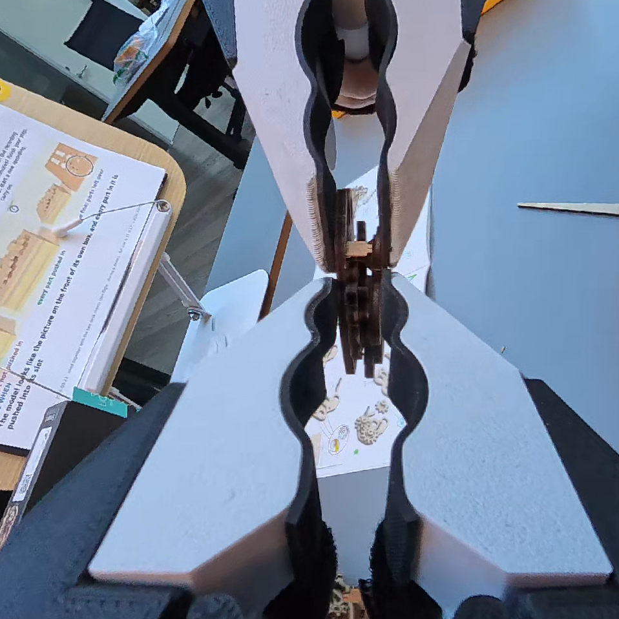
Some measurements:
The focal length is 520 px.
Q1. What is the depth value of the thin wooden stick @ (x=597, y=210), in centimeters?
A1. 30.0 cm or so.

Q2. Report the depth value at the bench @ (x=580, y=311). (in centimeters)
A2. It's roughly 28.3 cm from the lens.

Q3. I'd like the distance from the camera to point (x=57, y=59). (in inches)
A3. Somewhere near 182.5 in.

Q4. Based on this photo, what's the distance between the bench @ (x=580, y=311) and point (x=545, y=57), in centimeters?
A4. It's about 23.6 cm.

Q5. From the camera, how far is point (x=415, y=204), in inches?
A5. Its depth is about 5.7 in.

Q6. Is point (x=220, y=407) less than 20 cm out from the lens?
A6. yes

